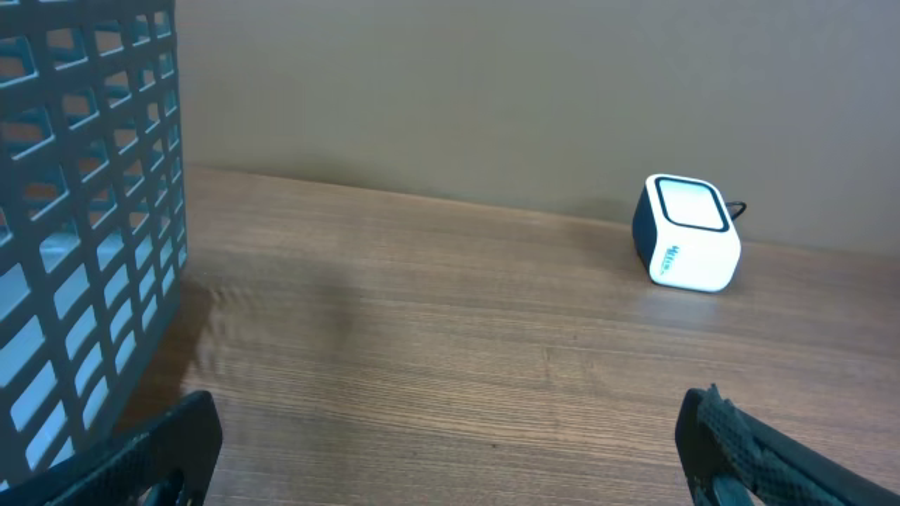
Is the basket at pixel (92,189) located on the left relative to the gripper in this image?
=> yes
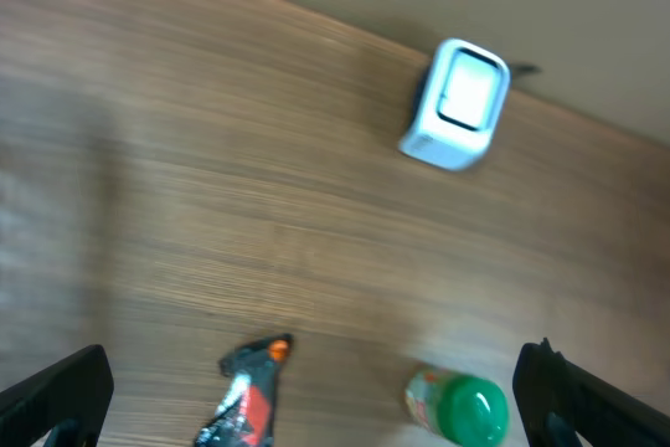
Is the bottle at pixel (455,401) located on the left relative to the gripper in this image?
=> no
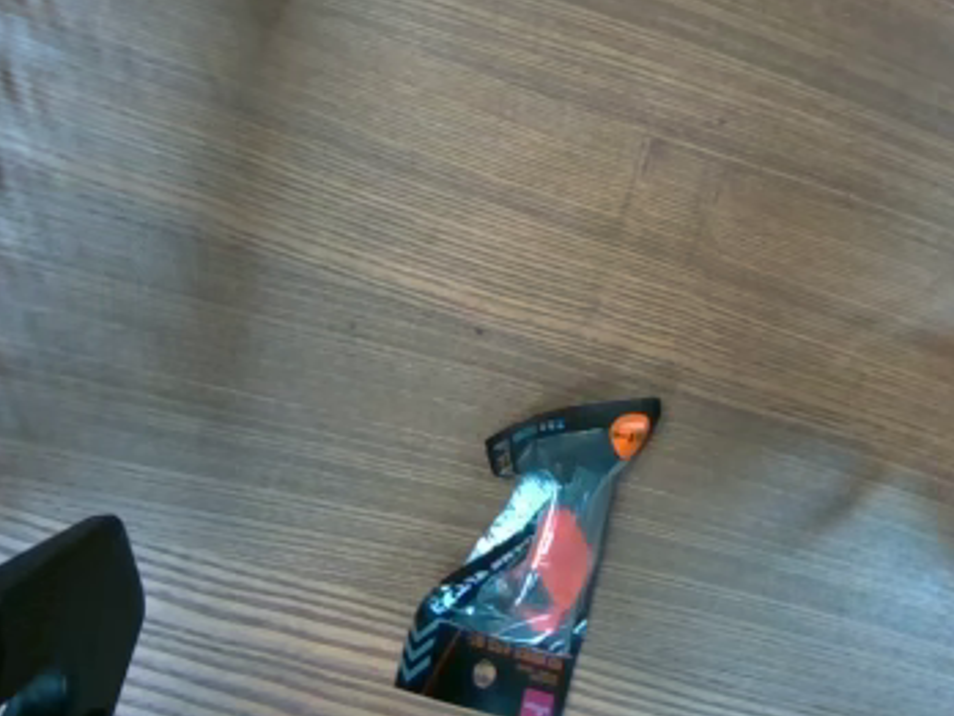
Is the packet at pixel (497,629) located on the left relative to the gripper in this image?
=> yes
